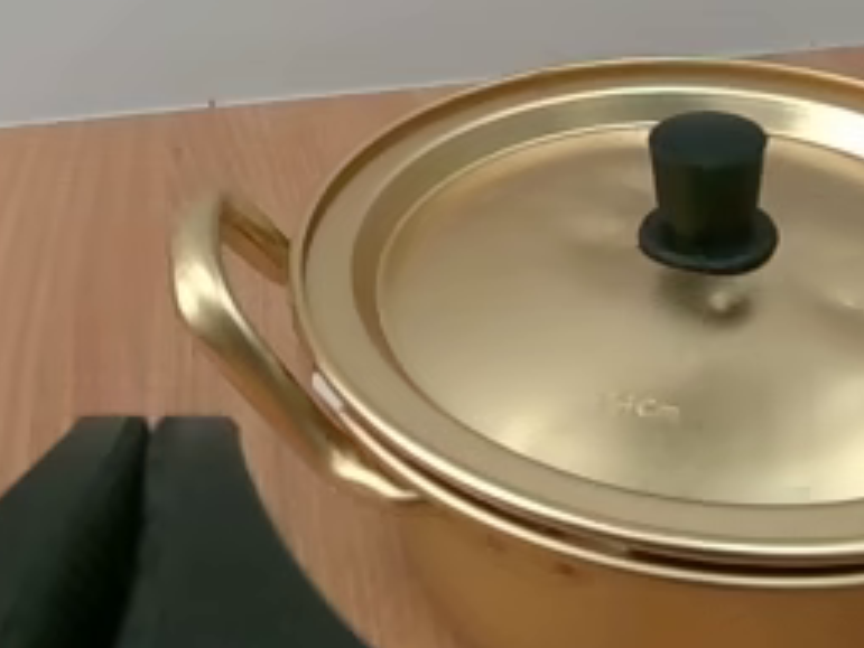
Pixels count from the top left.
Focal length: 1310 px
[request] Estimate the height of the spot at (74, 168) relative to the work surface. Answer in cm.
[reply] Approx. 0.0 cm.
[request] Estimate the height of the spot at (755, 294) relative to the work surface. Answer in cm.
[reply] Approx. 7.5 cm.
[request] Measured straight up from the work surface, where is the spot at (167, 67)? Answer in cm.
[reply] Approx. 1.6 cm.
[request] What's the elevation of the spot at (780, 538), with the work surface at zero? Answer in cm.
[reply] Approx. 7.3 cm.
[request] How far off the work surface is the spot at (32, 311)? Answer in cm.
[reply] Approx. 0.0 cm.
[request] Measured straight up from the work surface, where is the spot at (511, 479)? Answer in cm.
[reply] Approx. 7.0 cm.
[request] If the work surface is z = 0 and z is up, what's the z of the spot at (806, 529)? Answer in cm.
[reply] Approx. 7.3 cm.
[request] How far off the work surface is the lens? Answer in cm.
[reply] Approx. 23.1 cm.
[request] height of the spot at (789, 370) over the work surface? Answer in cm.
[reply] Approx. 7.3 cm.
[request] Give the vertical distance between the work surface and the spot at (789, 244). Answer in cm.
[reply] Approx. 7.5 cm.
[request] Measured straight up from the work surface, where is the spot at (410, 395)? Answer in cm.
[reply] Approx. 7.0 cm.
